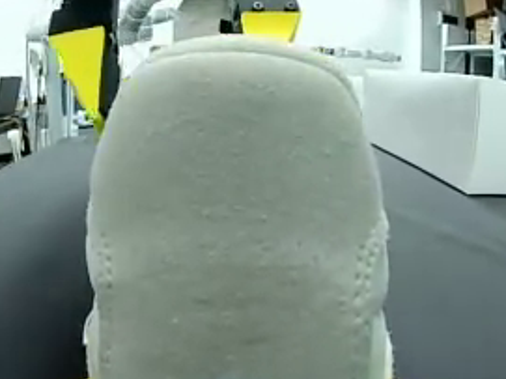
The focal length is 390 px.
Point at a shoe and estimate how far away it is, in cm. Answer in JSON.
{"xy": [241, 210], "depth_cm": 6.8}
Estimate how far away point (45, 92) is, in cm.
185.4
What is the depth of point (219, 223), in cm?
6.8
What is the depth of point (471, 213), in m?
0.35
